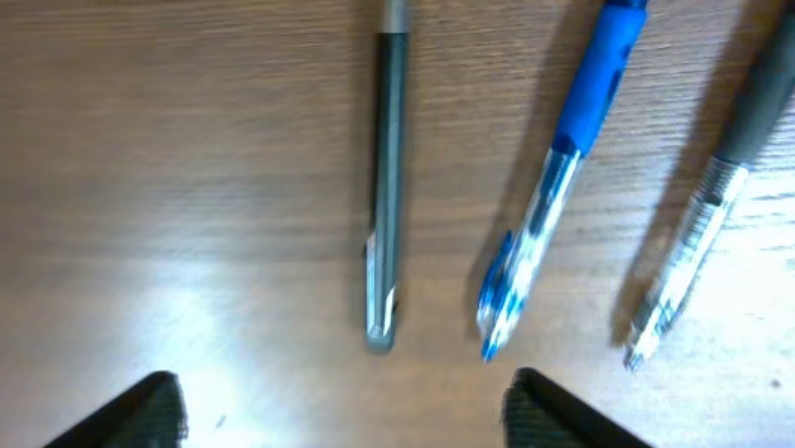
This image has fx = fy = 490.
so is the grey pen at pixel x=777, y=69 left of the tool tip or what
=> No
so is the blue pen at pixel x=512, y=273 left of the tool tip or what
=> No
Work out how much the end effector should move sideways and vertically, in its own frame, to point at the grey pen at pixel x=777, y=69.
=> It's 11.6cm right and 5.2cm up in the gripper's frame.
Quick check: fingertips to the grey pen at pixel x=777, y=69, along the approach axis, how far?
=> Roughly 6.4cm.
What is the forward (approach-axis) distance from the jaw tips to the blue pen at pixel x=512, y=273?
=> 7.6cm from the fingertips.
